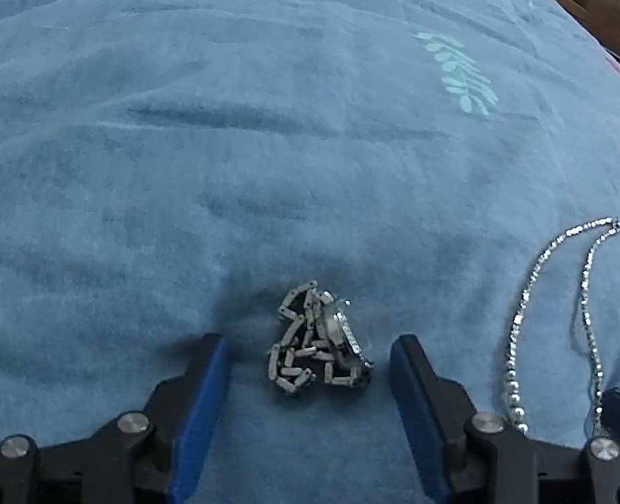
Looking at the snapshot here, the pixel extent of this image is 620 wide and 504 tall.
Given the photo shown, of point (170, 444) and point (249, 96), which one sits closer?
point (170, 444)

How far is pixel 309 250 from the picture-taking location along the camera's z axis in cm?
13.2

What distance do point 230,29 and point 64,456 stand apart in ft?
0.663

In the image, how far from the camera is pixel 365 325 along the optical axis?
4.86 inches

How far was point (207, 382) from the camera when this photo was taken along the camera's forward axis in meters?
0.092

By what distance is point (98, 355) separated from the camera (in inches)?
3.84

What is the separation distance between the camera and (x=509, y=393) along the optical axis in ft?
0.404

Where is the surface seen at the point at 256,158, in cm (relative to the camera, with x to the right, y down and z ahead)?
(-1.9, -3.3, 14.6)

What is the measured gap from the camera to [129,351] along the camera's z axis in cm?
10.1

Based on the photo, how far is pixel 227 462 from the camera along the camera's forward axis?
94 millimetres

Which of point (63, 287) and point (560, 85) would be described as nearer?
point (63, 287)

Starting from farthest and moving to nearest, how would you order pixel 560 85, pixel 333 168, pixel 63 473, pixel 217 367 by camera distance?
1. pixel 560 85
2. pixel 333 168
3. pixel 217 367
4. pixel 63 473

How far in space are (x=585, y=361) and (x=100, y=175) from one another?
196 mm

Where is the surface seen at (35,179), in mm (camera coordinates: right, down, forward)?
(-93, -23, 117)

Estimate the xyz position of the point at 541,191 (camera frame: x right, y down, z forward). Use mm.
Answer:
(120, -30, 190)

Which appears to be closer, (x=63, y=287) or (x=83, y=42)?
(x=63, y=287)

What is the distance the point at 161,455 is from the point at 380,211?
0.110 metres

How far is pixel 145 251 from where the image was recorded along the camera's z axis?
11.6cm

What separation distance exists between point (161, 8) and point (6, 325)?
0.184m

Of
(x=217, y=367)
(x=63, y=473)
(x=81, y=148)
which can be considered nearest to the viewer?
(x=63, y=473)

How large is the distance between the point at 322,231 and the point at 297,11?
16.5 centimetres

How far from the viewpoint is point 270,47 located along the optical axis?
0.190m

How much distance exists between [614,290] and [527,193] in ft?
0.223
